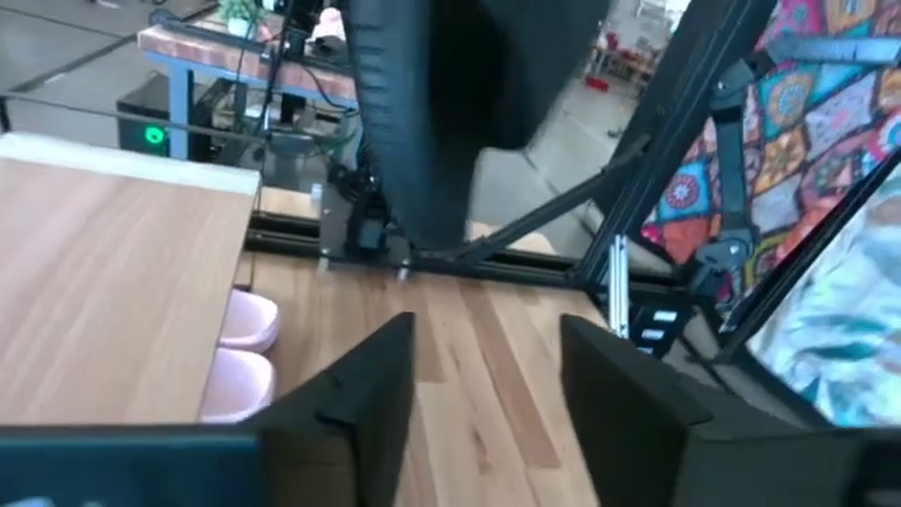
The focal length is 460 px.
Q1. depth from camera for the pale pink slide @ 248,335
1) 24 cm
2) 72 cm
3) 42 cm
A1. 3

Q2. From the wrist camera view, is the pale pink slide @ 248,335 on the gripper's left side?
1) No
2) Yes
A2. 2

